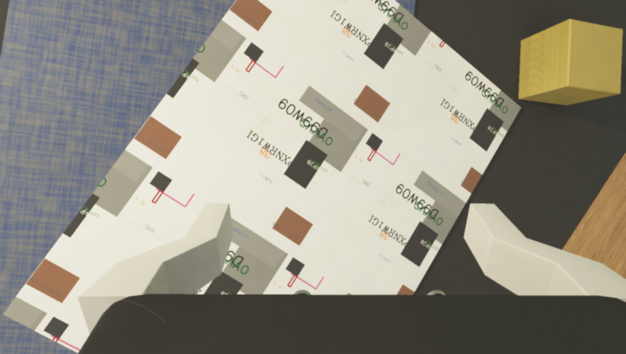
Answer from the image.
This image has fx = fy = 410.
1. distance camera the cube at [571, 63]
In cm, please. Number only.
27.4
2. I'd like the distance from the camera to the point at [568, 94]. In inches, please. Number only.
11.5
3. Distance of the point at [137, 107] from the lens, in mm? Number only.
246
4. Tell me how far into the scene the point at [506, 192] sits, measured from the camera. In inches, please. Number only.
12.3
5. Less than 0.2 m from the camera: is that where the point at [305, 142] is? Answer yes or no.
No
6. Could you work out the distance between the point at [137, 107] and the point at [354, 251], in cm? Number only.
16.5
